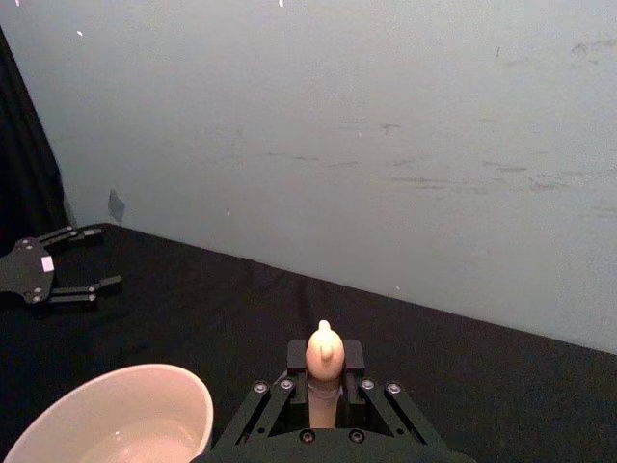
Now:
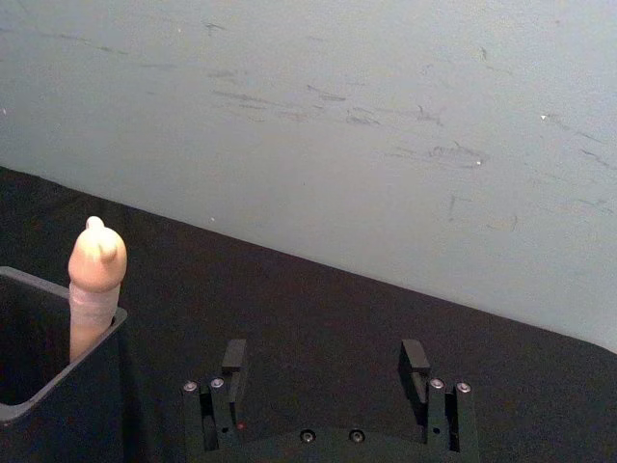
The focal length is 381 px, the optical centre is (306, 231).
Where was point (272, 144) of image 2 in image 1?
[451, 217]
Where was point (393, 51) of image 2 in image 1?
[576, 117]
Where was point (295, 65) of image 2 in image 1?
[469, 145]
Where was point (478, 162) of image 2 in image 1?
out of view
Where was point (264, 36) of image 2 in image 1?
[436, 126]
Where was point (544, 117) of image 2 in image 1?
out of view
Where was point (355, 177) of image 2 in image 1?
[545, 241]
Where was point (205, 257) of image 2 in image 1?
[398, 326]
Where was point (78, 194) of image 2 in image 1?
[282, 272]
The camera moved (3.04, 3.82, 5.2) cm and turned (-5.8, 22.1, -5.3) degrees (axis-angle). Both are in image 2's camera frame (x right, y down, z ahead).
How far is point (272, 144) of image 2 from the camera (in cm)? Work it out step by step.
In image 1: (451, 217)
Lens distortion: small
Without the rotation = (451, 217) rotated by (5.8, -22.1, 5.3) degrees = (300, 186)
Parallax in y = 186 - 144 = 42 px
Pixels from centre = 186 - 231 = -45 px
Depth = (focal length · move down - pixels from centre · move ahead) / parallax = (381 · 3.82 - (-45) · 5.2) / 42 = (1455.42 - (-234)) / 42 = 1689.42 / 42 = 40.2 cm
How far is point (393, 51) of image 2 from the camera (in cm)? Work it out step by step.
In image 1: (576, 117)
Lens distortion: small
Without the rotation = (576, 117) rotated by (5.8, -22.1, 5.3) degrees = (409, 113)
Parallax in y = 113 - 51 = 62 px
Pixels from centre = 113 - 231 = -118 px
Depth = (focal length · move down - pixels from centre · move ahead) / parallax = (381 · 3.82 - (-118) · 5.2) / 62 = (1455.42 - (-613.6)) / 62 = 2069.02 / 62 = 33.4 cm
